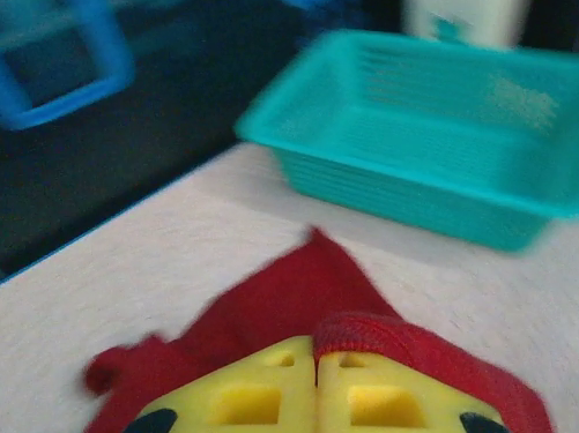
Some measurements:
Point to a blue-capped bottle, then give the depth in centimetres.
not found
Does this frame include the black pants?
no
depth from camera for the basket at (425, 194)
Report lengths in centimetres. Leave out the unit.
42.4
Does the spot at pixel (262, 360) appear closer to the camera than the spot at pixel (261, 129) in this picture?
yes
